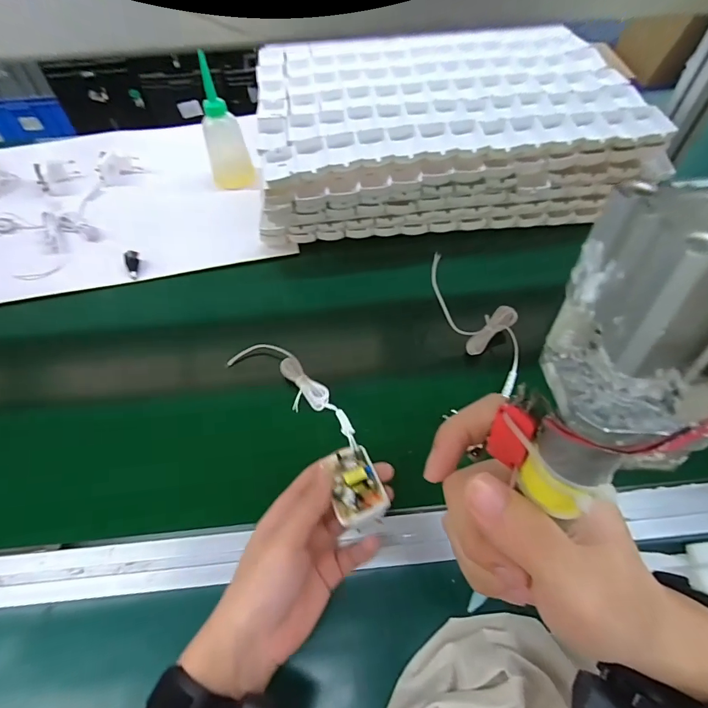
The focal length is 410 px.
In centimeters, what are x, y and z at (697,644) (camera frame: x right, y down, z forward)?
(15.0, 12.6, 17.9)

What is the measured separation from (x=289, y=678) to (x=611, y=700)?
0.240m

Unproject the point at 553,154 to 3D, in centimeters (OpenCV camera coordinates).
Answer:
(24.7, -24.7, 50.8)

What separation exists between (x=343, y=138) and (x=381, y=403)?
338 millimetres

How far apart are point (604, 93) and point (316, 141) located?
40.4 cm

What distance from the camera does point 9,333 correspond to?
0.567m

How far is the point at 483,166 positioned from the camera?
50.9 cm

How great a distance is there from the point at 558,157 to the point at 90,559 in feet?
2.188

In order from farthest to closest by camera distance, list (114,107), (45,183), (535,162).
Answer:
(114,107) > (45,183) > (535,162)

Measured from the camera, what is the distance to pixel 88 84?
2.157 meters

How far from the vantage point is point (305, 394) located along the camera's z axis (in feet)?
1.400

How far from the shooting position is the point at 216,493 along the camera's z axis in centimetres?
61.8

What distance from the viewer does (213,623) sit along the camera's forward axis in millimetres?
264

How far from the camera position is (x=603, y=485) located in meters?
0.140

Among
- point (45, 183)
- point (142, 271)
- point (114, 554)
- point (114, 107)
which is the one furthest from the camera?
point (114, 107)

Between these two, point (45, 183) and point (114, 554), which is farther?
point (45, 183)

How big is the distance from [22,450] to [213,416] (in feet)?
0.995

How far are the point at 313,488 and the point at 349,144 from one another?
41.7 centimetres

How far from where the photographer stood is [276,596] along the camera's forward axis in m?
0.265

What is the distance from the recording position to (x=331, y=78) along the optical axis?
24.81 inches

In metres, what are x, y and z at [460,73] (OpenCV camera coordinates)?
(0.165, -0.432, 0.633)

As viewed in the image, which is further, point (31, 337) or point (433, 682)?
point (31, 337)

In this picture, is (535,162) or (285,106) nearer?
(535,162)
